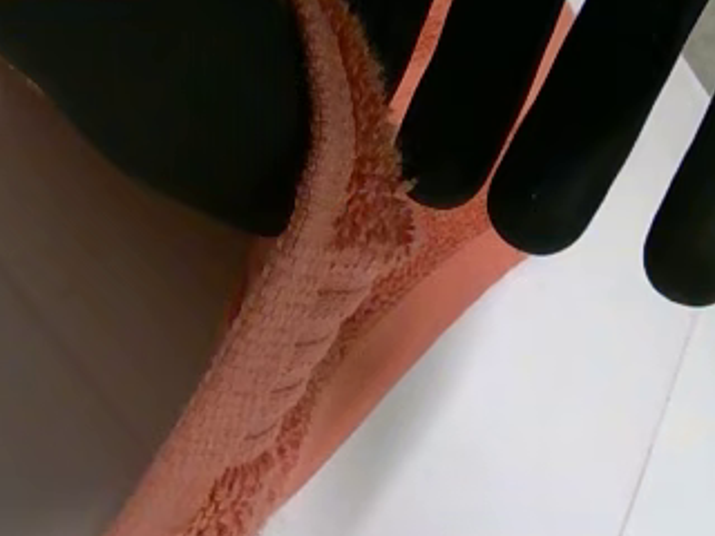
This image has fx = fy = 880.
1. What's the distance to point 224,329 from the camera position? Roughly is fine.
Close to 0.19 m.
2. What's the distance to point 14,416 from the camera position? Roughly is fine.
Close to 0.15 m.
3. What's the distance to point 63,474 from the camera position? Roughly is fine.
Close to 0.15 m.
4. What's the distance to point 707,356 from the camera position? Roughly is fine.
Close to 0.37 m.
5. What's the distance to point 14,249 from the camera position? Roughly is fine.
Close to 0.17 m.
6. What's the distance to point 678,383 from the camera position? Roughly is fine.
Close to 0.33 m.
